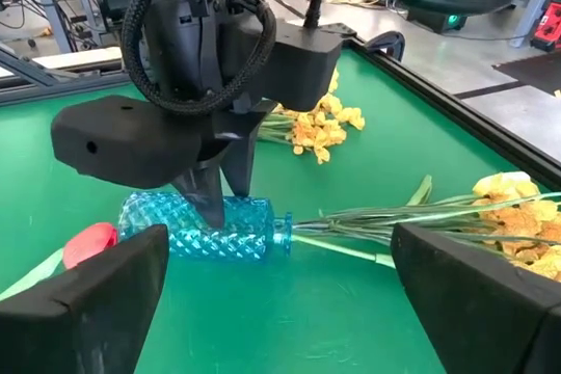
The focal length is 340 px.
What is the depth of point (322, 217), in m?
0.288
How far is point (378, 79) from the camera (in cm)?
51.6
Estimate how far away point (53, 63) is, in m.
0.587
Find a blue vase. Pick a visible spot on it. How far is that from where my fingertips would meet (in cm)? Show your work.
Where the fingertips would meet: at (275, 242), depth ≈ 10.9 cm
Blue vase: at (252, 233), depth ≈ 26.2 cm
Ahead = object depth - fingertip depth = 26.2 - 10.9 = 15.3 cm
Right of the fingertips ≈ -0.2 cm
Down from the fingertips ≈ 1.9 cm
Distance = √(ahead² + right² + down²) = √(15.3² + (-0.2)² + 1.9²) = 15.4 cm
